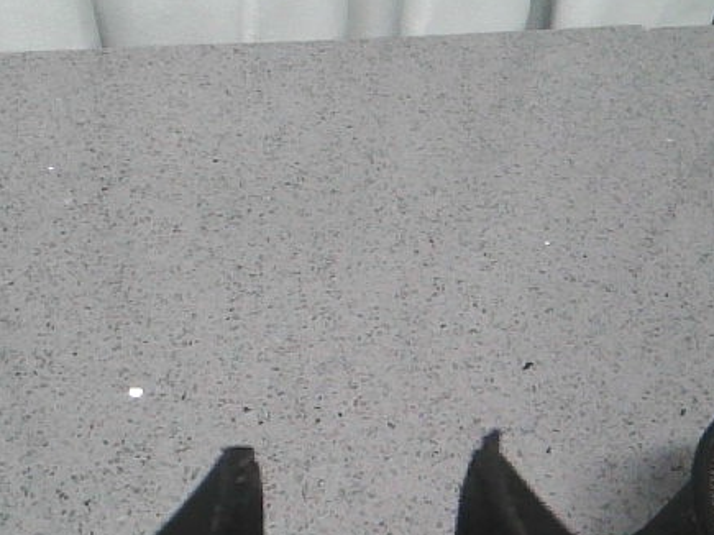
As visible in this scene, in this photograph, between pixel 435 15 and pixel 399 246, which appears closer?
pixel 399 246

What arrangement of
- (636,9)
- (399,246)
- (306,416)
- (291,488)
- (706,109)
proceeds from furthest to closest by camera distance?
1. (636,9)
2. (706,109)
3. (399,246)
4. (306,416)
5. (291,488)

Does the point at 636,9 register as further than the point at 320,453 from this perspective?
Yes

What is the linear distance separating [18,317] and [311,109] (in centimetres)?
21.0

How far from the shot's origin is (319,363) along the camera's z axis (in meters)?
0.369

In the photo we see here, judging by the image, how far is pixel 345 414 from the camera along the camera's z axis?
1.161ft

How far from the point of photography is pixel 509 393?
371 millimetres

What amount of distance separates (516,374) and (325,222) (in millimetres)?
128

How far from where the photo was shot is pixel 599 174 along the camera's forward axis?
0.480 m

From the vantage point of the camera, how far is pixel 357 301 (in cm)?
39.6

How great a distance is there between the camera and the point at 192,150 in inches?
17.84

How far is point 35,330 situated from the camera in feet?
1.194

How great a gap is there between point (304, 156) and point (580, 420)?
0.687 feet

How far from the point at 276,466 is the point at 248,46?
295mm

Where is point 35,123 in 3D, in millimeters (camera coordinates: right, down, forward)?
(-177, -79, 452)

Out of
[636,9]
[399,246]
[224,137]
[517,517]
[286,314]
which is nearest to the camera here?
[517,517]

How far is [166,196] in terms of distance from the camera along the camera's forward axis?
42.7 cm

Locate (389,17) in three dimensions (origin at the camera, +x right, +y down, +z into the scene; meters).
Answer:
(0.022, -0.171, 0.555)

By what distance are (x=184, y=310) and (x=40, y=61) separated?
0.207 metres

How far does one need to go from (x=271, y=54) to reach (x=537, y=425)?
29.3 cm

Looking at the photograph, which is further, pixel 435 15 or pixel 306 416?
pixel 435 15

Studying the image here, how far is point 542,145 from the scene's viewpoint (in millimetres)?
493

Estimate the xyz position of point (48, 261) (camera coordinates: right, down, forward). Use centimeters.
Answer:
(-14.7, -0.3, 39.0)
